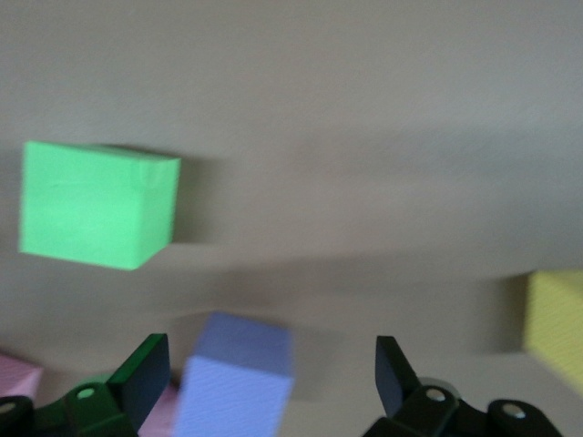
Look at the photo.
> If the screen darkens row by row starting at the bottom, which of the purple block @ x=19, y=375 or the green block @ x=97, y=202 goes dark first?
The purple block.
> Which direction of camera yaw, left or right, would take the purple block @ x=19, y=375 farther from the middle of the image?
Right.
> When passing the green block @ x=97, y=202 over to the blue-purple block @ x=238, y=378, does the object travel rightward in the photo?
Yes.
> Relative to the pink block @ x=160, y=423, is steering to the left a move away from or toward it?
Toward.
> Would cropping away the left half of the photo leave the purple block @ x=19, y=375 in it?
No.
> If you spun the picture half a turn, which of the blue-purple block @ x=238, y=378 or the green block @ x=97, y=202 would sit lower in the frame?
The green block.
